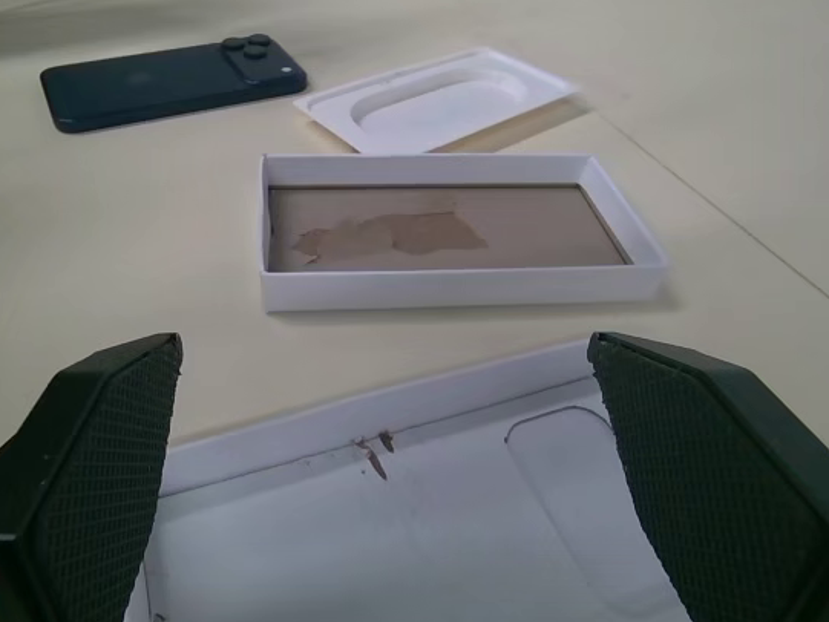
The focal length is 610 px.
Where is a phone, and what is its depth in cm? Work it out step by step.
Location: (173, 80)
Edge pixels: (47, 103), (295, 62)
Span in pixels = sqrt((295 - 47)^2 + (103 - 62)^2) = 251 px
Actual span: about 15.5 cm
Depth = focal length * actual span / span in pixels = 610 * 15.5 / 251 = 37.7 cm
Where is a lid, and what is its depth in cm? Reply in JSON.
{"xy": [466, 529], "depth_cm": 18.4}
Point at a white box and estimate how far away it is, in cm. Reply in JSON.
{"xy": [451, 236], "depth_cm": 28.3}
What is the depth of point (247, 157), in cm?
33.5
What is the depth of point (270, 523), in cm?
18.5
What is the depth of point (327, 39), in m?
0.449
